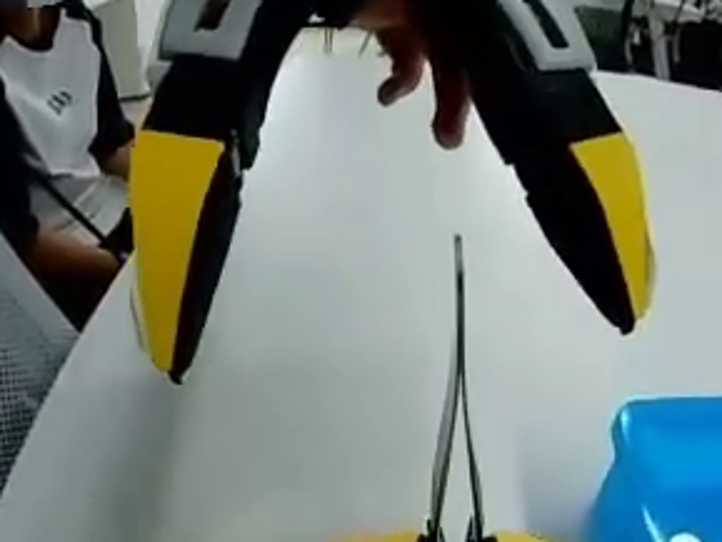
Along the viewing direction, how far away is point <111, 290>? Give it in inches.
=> 12 in
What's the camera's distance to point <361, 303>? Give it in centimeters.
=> 28 cm
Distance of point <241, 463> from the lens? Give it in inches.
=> 8 in
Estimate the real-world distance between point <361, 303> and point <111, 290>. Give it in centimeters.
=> 16 cm
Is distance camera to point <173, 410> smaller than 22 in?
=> Yes
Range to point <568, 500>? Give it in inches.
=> 7 in
